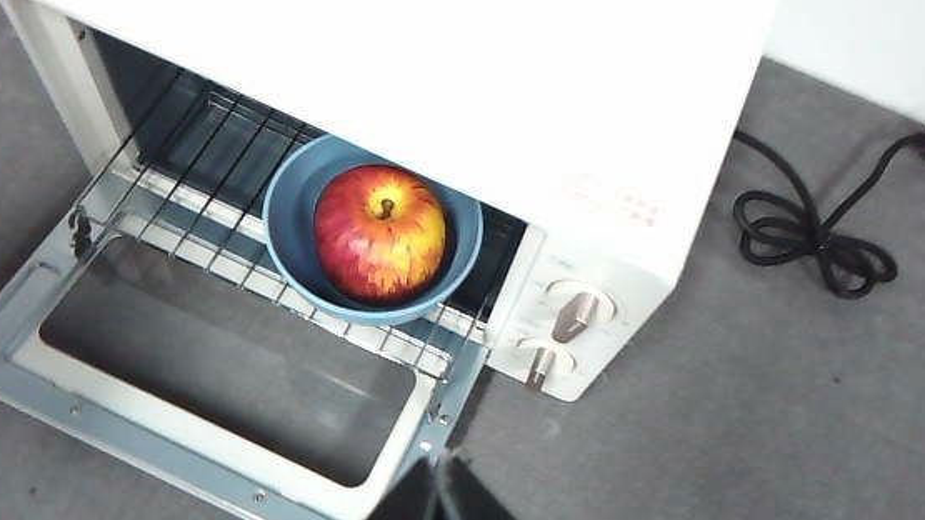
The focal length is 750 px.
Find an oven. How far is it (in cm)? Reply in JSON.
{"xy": [197, 59], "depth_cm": 35.0}
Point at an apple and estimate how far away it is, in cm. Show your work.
Pixel: (379, 217)
Endpoints: (315, 235), (445, 235)
Size in the image = 445 - 315 = 130 px
Actual size ~ 6.9 cm
Distance = focal length * actual size / size in the image = 750 * 6.9 / 130 = 39.8 cm
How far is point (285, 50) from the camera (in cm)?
35.4
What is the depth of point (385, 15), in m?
0.372
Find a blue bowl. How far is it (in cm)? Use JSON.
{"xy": [292, 192], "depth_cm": 42.0}
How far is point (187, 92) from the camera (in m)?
0.541
